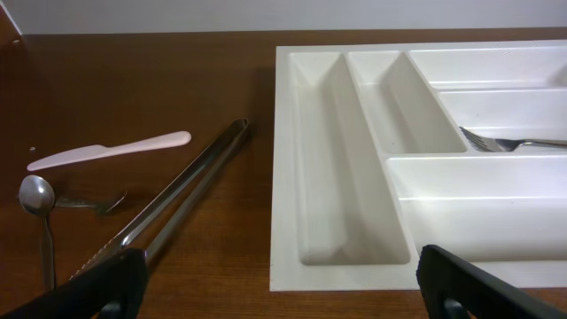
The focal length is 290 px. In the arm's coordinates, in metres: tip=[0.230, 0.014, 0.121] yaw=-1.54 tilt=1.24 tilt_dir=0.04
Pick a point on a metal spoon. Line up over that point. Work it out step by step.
Metal spoon: at (36, 190)
Spot straight below the gripper: below the picture
Gap right in the picture ≈ -0.234 m
Gap up in the picture ≈ 0.122 m
Picture right, in the arm's axes = (cos(yaw), sin(yaw)) = (cos(-1.54), sin(-1.54)) = (0.031, -1.000)
Picture up, in the arm's axes = (-sin(yaw), cos(yaw)) = (1.000, 0.031)
Move = gap right * picture right + gap up * picture up = -0.234 * (0.031, -1.000) + 0.122 * (1.000, 0.031) = (0.115, 0.238) m
New position = tip + move = (0.230, 0.014) + (0.115, 0.238) = (0.345, 0.252) m
Length of the move = sqrt(0.115^2 + 0.238^2) = 0.264 m
Lined up to begin with (within 0.02 m)? 0.264 >= 0.02, so no
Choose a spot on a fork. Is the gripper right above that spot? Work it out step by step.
Fork: at (489, 144)
Spot straight below the gripper: below the picture
Gap right in the picture ≈ 0.230 m
Gap up in the picture ≈ 0.200 m
Picture right, in the arm's axes = (cos(yaw), sin(yaw)) = (cos(-1.54), sin(-1.54)) = (0.031, -1.000)
Picture up, in the arm's axes = (-sin(yaw), cos(yaw)) = (1.000, 0.031)
Move = gap right * picture right + gap up * picture up = 0.230 * (0.031, -1.000) + 0.200 * (1.000, 0.031) = (0.207, -0.224) m
New position = tip + move = (0.230, 0.014) + (0.207, -0.224) = (0.437, -0.210) m
Length of the move = sqrt(0.207^2 + (-0.224)^2) = 0.305 m
Lined up (within 0.02 m)? 0.305 >= 0.02, so no
